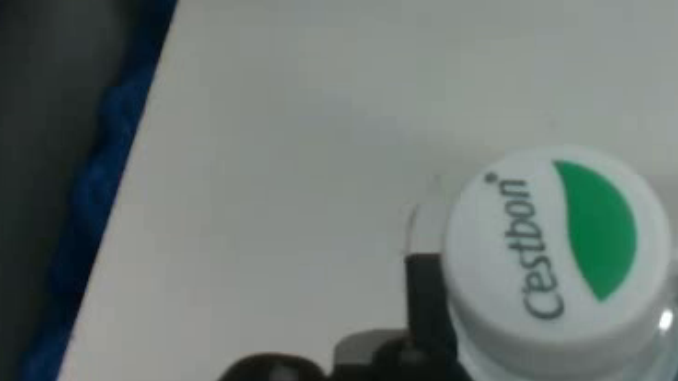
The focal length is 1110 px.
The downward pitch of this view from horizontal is 62 deg.
